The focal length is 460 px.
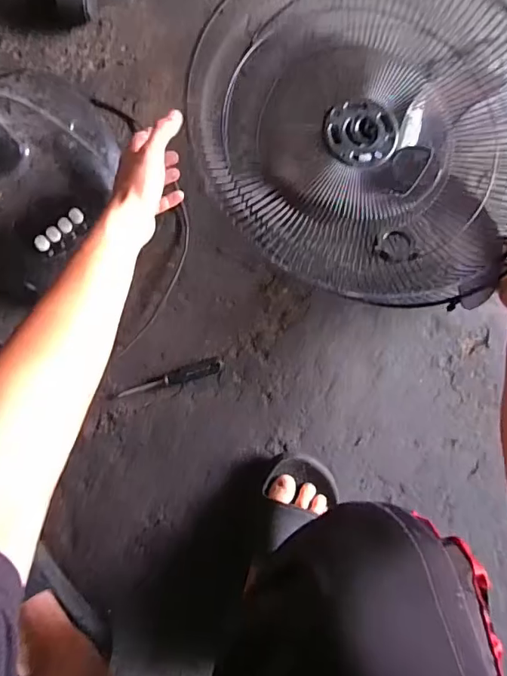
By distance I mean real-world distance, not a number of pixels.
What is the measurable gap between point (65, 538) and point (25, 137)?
20.47 inches

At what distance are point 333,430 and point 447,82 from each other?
492 mm

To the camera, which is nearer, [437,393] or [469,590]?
[469,590]

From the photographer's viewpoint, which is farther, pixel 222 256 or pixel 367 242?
pixel 222 256

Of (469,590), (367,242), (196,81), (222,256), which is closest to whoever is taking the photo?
(469,590)

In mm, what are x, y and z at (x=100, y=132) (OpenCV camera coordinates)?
(-202, -272, 577)

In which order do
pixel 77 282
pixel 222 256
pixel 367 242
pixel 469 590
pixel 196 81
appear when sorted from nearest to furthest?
pixel 469 590 < pixel 77 282 < pixel 196 81 < pixel 367 242 < pixel 222 256

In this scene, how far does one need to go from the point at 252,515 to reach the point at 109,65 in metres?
0.66

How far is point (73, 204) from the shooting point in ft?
1.83

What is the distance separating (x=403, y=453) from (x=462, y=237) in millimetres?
298

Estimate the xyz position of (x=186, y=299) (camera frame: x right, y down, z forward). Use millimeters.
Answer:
(-93, -54, 633)

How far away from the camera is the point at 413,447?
66.9 cm

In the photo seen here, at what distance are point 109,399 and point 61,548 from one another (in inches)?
7.88

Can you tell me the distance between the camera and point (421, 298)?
0.59 m

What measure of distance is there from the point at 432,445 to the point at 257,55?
57.2 centimetres

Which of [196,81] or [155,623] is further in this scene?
[155,623]

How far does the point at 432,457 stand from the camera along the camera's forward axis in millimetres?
675

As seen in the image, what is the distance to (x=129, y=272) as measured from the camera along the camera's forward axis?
417 millimetres

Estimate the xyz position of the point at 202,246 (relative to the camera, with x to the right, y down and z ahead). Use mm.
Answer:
(-70, -126, 624)

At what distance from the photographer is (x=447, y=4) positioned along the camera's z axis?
588 millimetres

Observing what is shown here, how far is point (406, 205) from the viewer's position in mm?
586

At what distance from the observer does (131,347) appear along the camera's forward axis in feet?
2.04

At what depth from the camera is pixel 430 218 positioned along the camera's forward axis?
58.5 centimetres
